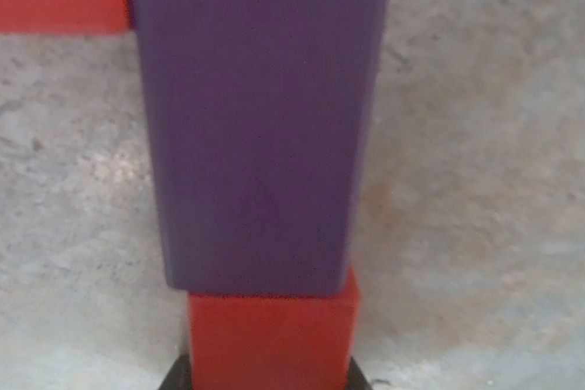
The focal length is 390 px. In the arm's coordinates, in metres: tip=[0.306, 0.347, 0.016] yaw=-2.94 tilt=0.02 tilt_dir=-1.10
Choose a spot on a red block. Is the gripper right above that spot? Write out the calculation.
Red block: pixel (269, 348)
Going straight down, the gripper lands at: (266, 366)
Offset right in the image ≈ 0.001 m
Offset up in the image ≈ 0.023 m
Image right, in the arm's axes = (cos(yaw), sin(yaw)) = (cos(-2.94), sin(-2.94)) = (-0.980, -0.200)
Image up, in the arm's axes = (-sin(yaw), cos(yaw)) = (0.200, -0.980)
Move = offset right × image right + offset up × image up = 0.001 × (-0.980, -0.200) + 0.023 × (0.200, -0.980) = (0.004, -0.023) m
New position = tip + move = (0.306, 0.347) + (0.004, -0.023) = (0.310, 0.324) m
Distance to move = √(0.004² + (-0.023)²) = 0.023 m
Lined up (within 0.02 m)? 0.023 ≥ 0.02, so no
